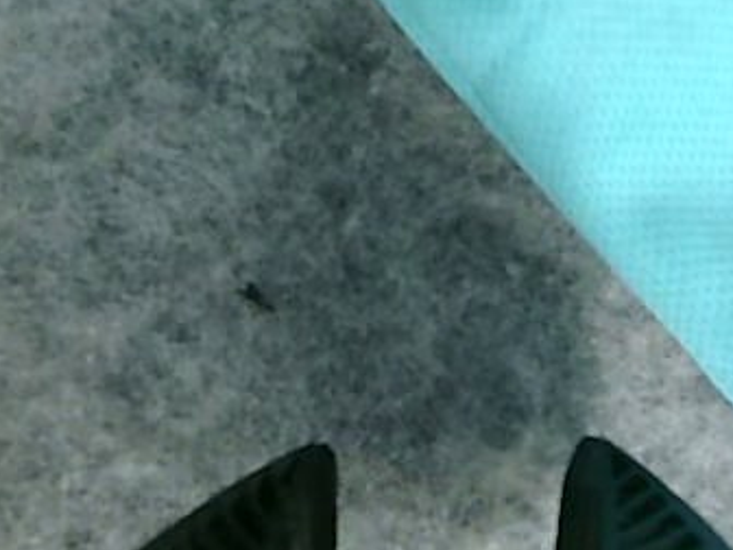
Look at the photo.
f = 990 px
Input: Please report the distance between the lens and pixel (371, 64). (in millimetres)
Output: about 136 mm
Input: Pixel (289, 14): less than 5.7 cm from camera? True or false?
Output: false
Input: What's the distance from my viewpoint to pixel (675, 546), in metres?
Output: about 0.10 m
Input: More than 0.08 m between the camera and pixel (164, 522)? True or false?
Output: true
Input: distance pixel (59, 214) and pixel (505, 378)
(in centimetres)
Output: about 6 cm
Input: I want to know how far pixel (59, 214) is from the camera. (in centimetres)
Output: about 13 cm
